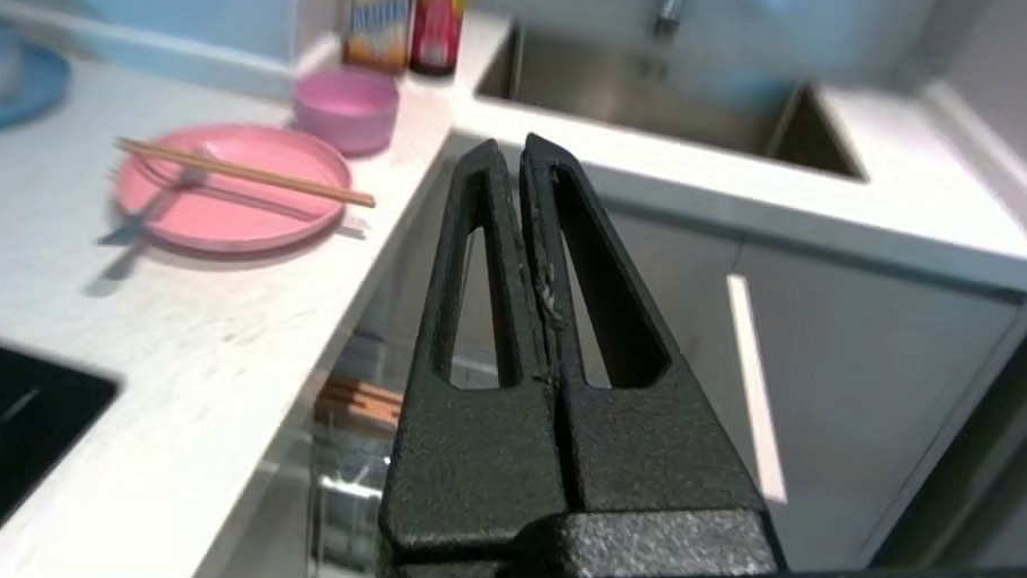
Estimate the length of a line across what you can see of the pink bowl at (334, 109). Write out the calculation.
Real size ≈ 10.3 cm
Edge pixels: (294, 102), (395, 120)
Size in the image = √((395 − 294)² + (120 − 102)²) = 103 px
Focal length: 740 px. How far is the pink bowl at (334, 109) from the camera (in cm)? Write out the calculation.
Distance from the camera = focal length × real size ÷ size in the image = 740 × 10.3 ÷ 103 = 74.0 cm
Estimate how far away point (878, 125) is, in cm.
104.9
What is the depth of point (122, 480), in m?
0.408
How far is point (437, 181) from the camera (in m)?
0.860
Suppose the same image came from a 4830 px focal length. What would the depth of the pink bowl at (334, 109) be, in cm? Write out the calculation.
Distance from the camera = focal length × real size ÷ size in the image = 4830 × 10.3 ÷ 103 = 483.0 cm
